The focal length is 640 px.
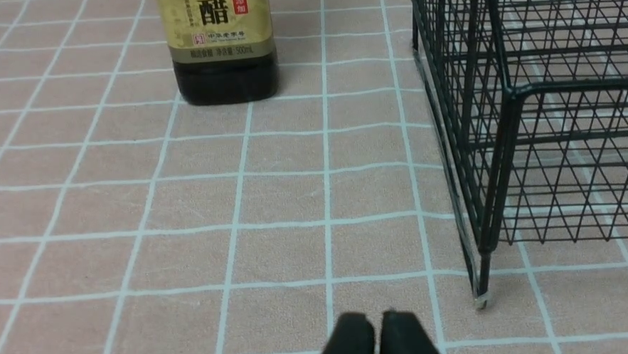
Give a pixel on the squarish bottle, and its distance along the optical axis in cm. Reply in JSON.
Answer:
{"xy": [218, 20], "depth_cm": 36.2}

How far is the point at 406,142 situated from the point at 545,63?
0.122 m

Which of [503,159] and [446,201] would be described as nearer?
[503,159]

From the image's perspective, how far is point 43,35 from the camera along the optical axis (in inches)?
19.06

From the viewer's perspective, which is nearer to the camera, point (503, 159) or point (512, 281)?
point (503, 159)

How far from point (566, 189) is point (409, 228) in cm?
8.3

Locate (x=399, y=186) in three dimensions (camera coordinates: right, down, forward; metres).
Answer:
(0.044, 0.005, 0.325)

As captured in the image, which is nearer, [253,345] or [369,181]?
[253,345]

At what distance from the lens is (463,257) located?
0.284 meters

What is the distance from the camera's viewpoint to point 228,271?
0.287m

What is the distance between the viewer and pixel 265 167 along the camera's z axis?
1.134 ft

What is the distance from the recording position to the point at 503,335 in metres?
0.248

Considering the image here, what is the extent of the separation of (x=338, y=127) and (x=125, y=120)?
126 mm

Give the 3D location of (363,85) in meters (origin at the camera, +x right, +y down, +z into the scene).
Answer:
(0.031, -0.058, 0.406)

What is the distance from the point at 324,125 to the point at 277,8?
16.7 centimetres

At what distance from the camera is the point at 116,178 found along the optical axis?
0.346 meters

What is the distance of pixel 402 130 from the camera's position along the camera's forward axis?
0.364 m

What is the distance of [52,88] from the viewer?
0.424m
